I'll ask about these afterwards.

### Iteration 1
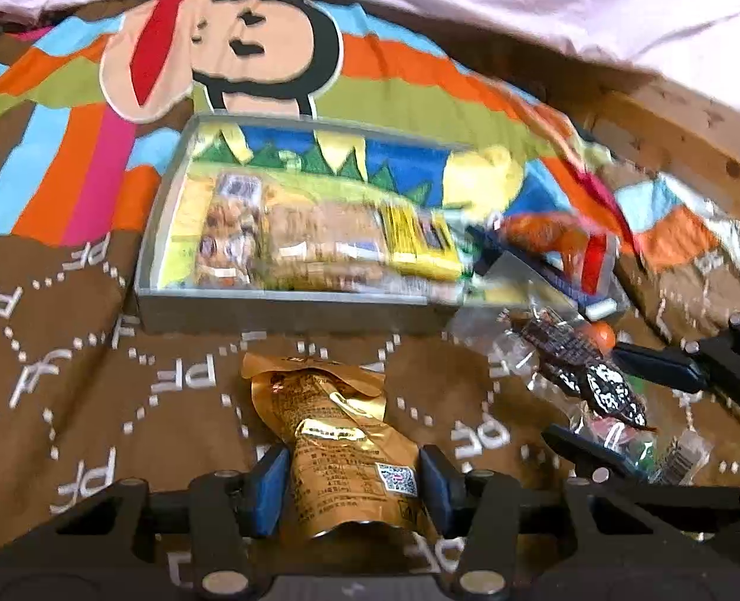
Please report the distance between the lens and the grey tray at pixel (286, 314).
24 centimeters

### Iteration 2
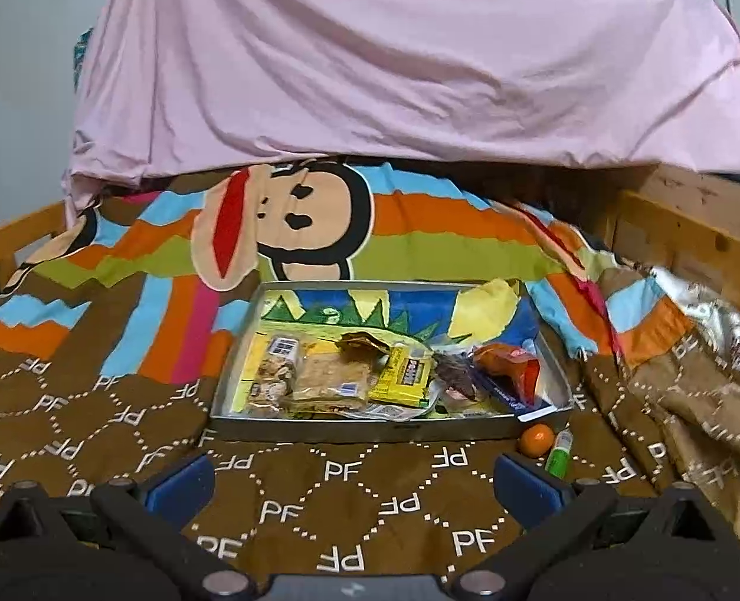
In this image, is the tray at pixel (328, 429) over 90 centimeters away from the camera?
Nope
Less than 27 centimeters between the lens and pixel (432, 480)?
Nope
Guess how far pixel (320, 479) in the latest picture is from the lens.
35 centimeters
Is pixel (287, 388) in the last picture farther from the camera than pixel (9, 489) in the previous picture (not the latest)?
Yep
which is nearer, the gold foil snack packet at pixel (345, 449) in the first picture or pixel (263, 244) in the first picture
The gold foil snack packet at pixel (345, 449) in the first picture
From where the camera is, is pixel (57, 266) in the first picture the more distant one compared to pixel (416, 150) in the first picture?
Nope
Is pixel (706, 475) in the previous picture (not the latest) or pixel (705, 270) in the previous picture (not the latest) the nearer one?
Pixel (706, 475) in the previous picture (not the latest)
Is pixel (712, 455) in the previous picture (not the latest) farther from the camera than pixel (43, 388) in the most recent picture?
Nope
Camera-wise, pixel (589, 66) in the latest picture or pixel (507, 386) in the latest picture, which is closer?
Pixel (507, 386) in the latest picture
